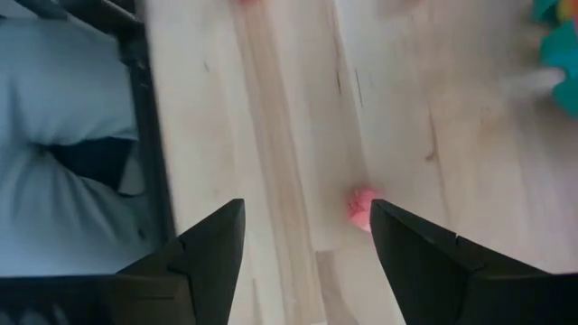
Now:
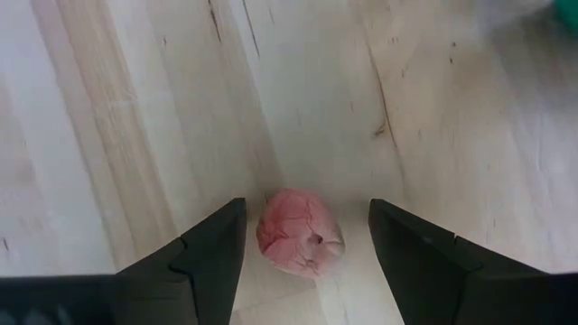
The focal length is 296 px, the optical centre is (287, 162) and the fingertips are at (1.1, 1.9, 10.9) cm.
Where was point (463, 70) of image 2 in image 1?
[489, 129]
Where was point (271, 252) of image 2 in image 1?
[355, 219]
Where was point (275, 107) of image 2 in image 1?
[368, 137]
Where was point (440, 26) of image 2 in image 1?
[477, 98]
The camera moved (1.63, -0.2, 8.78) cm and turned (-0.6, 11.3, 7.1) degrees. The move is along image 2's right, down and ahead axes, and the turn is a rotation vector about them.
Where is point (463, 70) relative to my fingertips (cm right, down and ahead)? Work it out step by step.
Match in image 1: (489, 129)
Lens distortion: small
With the camera's turn undone = (489, 129) rotated by (0.6, -11.3, -7.1) degrees = (408, 110)
Disparity in x = 408 - 463 = -55 px
Pixels from centre = 408 - 287 = 121 px
Depth = (focal length * move right - pixels from centre * move ahead) / disparity = (296 * 1.63 - 121 * 8.78) / (-55) = (482.48 - 1062.38) / (-55) = -579.9 / (-55) = 10.5 cm
Right of the camera ≈ 6.4 cm
Down from the camera ≈ -3.3 cm
Offset = (right, down, depth) - fingertips = (6.4, -3.3, 10.5) - (1.1, 1.9, 10.9) = (5.3, -5.2, -0.4) cm
Between the fingers? no
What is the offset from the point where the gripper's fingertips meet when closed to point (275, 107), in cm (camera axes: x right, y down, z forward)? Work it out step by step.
Match in image 1: (368, 137)
Lens distortion: small
With the camera's turn undone = (368, 137) rotated by (0.6, -11.3, -7.1) degrees = (304, 129)
Disparity in x = 304 - 275 = 29 px
Pixels from centre = 304 - 287 = 17 px
Depth = (focal length * move right - pixels from centre * move ahead) / disparity = (296 * 1.63 - 17 * 8.78) / 29 = (482.48 - 149.26) / 29 = 333.22 / 29 = 11.5 cm
Right of the camera = (x - centre x) * depth / focal length = (275 - 287) * 11.5 / 296 = -0.5 cm
Down from the camera = (y - centre y) * depth / focal length = (107 - 162) * 11.5 / 296 = -2.1 cm
Offset = (right, down, depth) - fingertips = (-0.5, -2.1, 11.5) - (1.1, 1.9, 10.9) = (-1.6, -4.0, 0.6) cm
Between the fingers? no
